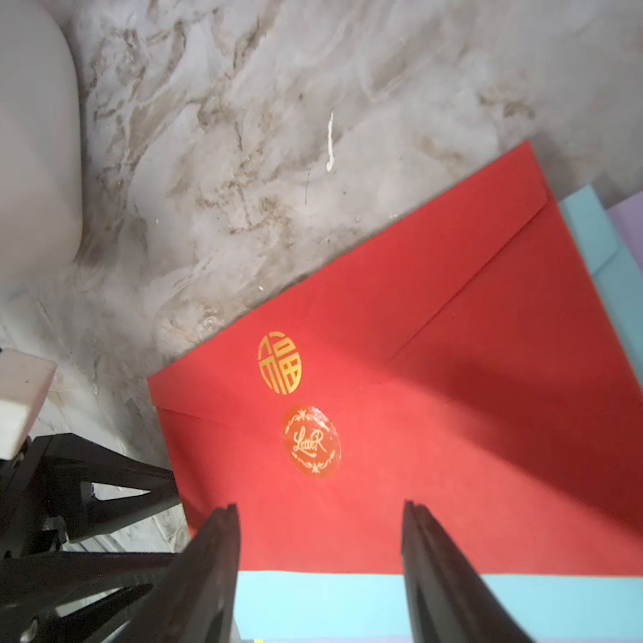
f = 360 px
<question>Check whether the width of the round seal at 312,436 is under 5.2cm. Write 1 for yes and 0 for no.</question>
<answer>1</answer>
<question>how far the round seal at 312,436 from the red envelope at 430,376
Report lengths in centimeters.</question>
<answer>5.8cm</answer>
